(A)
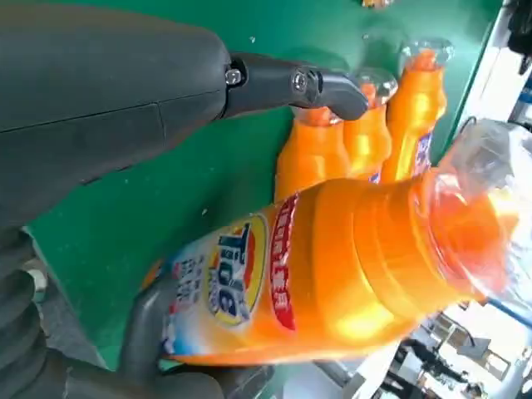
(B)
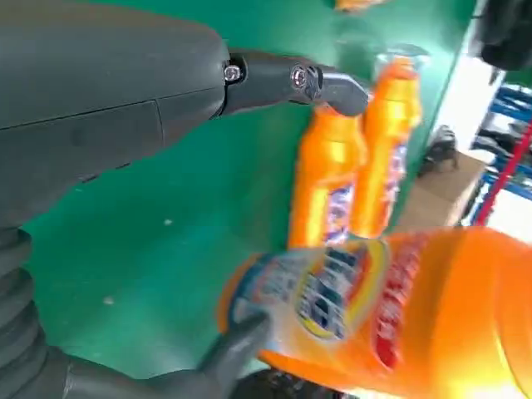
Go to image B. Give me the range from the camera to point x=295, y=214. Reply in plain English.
It's roughly 485 millimetres from the lens.
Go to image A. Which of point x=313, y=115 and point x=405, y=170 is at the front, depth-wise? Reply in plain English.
Pretty sure it's point x=313, y=115.
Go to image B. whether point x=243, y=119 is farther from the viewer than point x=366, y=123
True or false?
False
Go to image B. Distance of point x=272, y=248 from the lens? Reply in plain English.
Roughly 511 millimetres.
